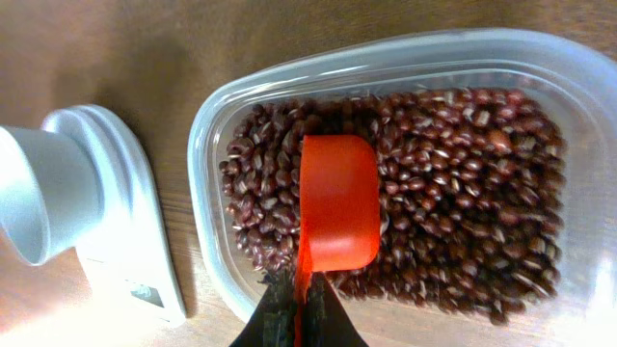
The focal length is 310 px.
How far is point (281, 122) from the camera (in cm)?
13.4
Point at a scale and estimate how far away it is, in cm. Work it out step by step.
Pixel: (122, 249)
Edge pixels: (83, 105), (142, 310)
Size in pixels = sqrt((142 - 83)**2 + (310 - 105)**2) = 213 px
Actual size ~ 21.3 cm
Distance = focal length * actual size / size in pixels = 310 * 21.3 / 213 = 31.0 cm
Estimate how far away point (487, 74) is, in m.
0.091
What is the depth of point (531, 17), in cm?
13.1
